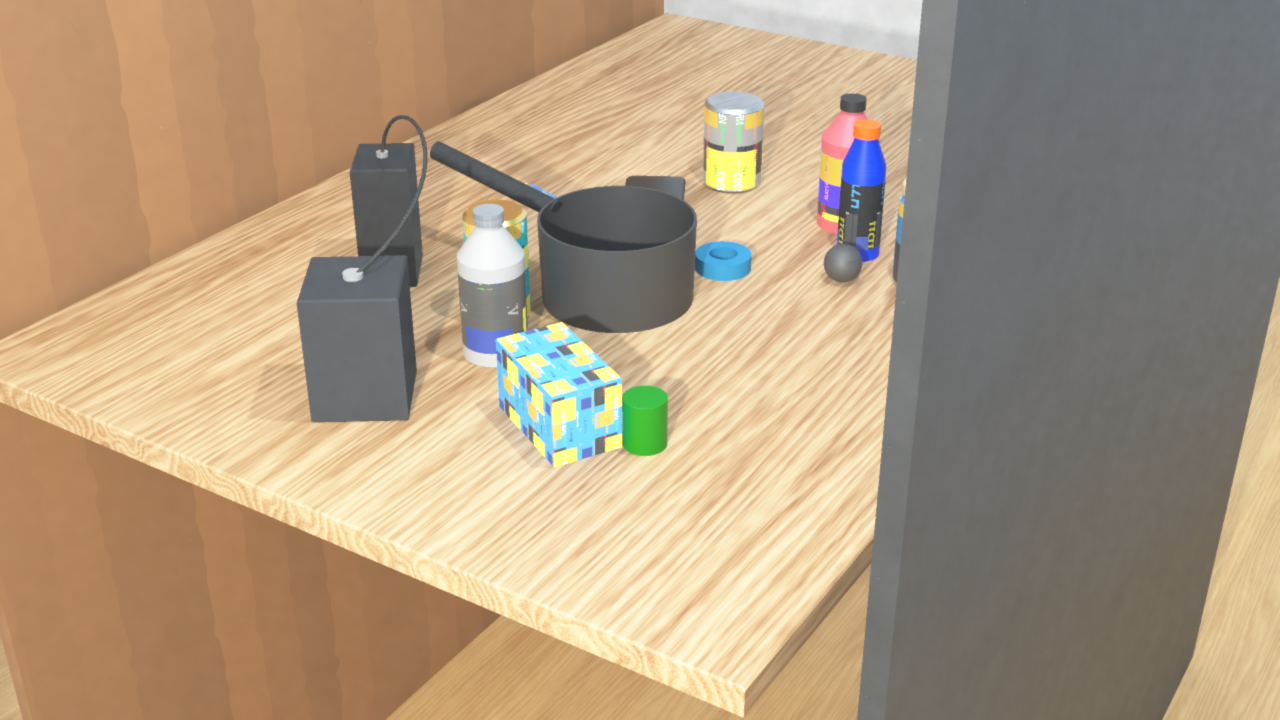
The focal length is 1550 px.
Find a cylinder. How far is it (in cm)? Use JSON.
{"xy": [645, 420], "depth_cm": 139.9}
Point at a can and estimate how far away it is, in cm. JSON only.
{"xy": [733, 142], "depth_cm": 189.7}
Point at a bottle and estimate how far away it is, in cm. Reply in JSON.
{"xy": [490, 286], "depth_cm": 151.5}
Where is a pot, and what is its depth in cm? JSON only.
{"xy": [603, 225], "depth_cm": 173.7}
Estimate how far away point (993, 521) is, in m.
1.182
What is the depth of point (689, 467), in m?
1.403
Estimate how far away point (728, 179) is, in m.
1.922
